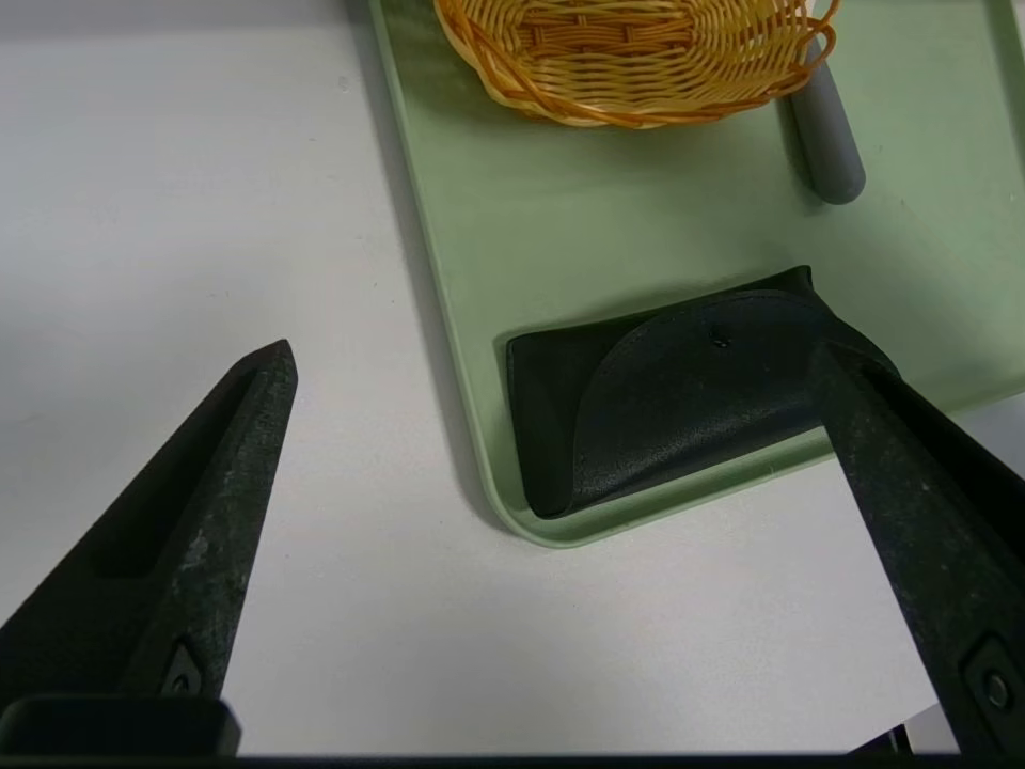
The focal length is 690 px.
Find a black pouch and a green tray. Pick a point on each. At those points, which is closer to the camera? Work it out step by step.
Black pouch: at (660, 391), depth ~ 26.4 cm
Green tray: at (598, 222), depth ~ 30.2 cm
Depths: 26.4 < 30.2
Closer: black pouch
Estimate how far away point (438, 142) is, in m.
0.281
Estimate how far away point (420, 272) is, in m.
0.276
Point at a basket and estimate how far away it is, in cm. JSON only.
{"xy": [588, 62], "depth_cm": 29.3}
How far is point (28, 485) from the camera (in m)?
0.227
